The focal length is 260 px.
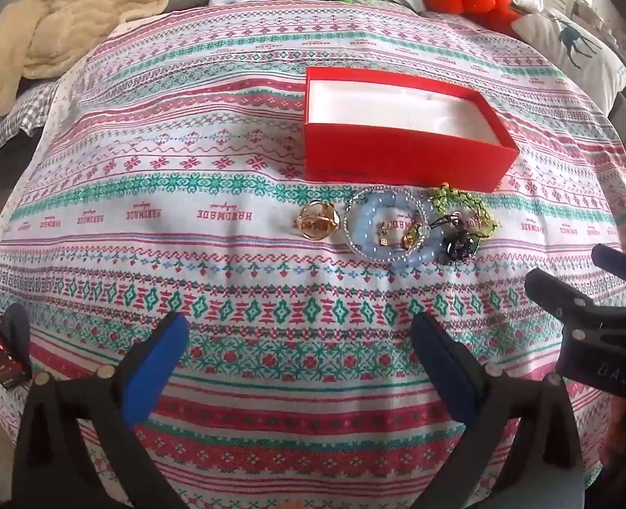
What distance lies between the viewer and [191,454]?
0.358 feet

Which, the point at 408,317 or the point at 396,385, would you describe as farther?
the point at 408,317

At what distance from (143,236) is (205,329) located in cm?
9.2

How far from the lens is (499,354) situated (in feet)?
0.453

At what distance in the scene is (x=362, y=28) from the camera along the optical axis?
0.298 metres

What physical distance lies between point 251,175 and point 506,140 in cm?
22.0

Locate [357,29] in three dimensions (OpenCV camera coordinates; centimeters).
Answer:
(7.7, -34.8, 29.8)

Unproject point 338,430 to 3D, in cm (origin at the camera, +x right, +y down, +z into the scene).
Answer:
(1.6, 9.8, 12.4)

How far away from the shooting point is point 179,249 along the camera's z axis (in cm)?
17.0

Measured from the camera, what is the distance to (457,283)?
0.570ft

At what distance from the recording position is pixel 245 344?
5.55 inches

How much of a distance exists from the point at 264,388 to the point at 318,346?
38mm

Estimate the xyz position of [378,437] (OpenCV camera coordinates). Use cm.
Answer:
(3.8, 10.4, 12.0)

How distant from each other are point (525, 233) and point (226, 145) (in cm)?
28.5

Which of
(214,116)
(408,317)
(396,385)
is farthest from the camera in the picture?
(214,116)

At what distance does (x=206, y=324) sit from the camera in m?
0.148

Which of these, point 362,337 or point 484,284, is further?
point 484,284

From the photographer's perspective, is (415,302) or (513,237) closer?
(415,302)

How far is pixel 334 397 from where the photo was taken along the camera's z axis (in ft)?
0.429

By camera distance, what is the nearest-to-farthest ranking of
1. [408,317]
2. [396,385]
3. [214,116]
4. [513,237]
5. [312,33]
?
[396,385] → [408,317] → [513,237] → [214,116] → [312,33]

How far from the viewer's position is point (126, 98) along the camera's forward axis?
0.255 metres

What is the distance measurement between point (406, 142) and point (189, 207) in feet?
0.528

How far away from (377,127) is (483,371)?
14.9cm
